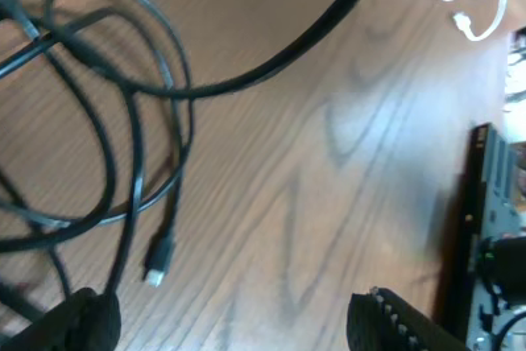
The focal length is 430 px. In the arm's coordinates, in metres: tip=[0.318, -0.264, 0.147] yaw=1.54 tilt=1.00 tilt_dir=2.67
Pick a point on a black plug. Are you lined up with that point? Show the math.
Black plug: at (161, 247)
Going straight down, the gripper lands at: (61, 328)
Error right in the image ≈ 0.049 m
Error up in the image ≈ 0.046 m
Image right, in the arm's axes = (cos(yaw), sin(yaw)) = (cos(1.54), sin(1.54)) = (0.031, 1.000)
Image up, in the arm's axes = (-sin(yaw), cos(yaw)) = (-1.000, 0.031)
Move = error right × image right + error up × image up = 0.049 × (0.031, 1.000) + 0.046 × (-1.000, 0.031) = (-0.044, 0.050) m
Target = tip + move = (0.318, -0.264) + (-0.044, 0.050) = (0.274, -0.214) m
Length of the move = √((-0.044)² + 0.050²) = 0.067 m
Lined up (within 0.02 m)? 0.067 ≥ 0.02, so no
